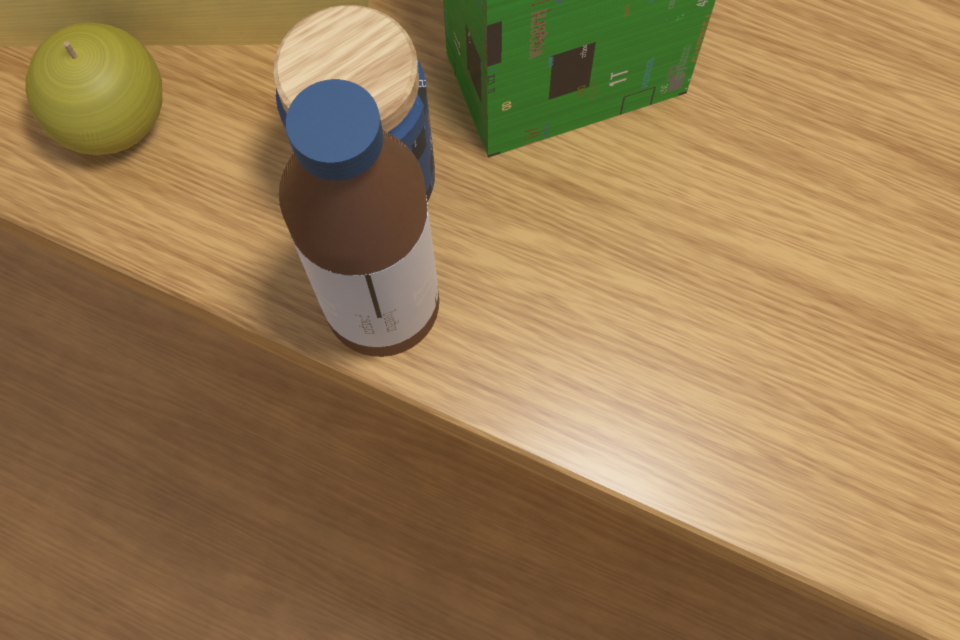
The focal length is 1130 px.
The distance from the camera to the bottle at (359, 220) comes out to 388 mm.
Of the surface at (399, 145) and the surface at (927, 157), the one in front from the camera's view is the surface at (399, 145).
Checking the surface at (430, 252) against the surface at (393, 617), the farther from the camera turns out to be the surface at (393, 617).
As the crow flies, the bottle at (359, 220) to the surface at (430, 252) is 68 mm.
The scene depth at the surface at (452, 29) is 521 mm.
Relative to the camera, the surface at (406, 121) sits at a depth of 455 mm.
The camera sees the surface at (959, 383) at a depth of 506 mm.
